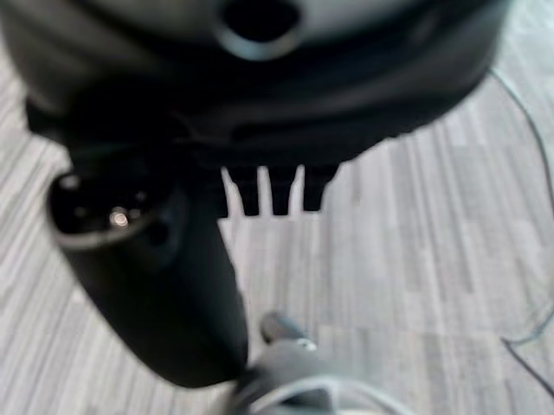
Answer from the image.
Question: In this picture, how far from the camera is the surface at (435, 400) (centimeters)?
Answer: 51.2

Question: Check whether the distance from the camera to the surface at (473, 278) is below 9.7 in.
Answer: No

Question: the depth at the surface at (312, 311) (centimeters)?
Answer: 60.8

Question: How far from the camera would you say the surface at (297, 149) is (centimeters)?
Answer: 6.5

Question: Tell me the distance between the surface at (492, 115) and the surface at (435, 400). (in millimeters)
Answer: 768

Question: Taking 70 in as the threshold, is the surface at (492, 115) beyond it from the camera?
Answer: No

